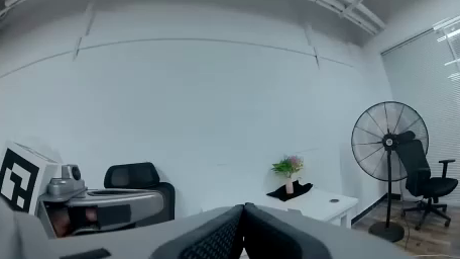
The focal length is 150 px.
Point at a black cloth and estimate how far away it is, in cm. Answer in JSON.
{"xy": [300, 188], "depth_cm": 117.7}
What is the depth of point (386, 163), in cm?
118.6
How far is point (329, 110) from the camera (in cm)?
158.2
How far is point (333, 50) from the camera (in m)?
1.81
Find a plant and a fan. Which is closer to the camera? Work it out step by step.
Plant: at (291, 165), depth ≈ 115.3 cm
Fan: at (369, 143), depth ≈ 131.3 cm
Compare the depths: 115.3 < 131.3
Closer to the camera: plant
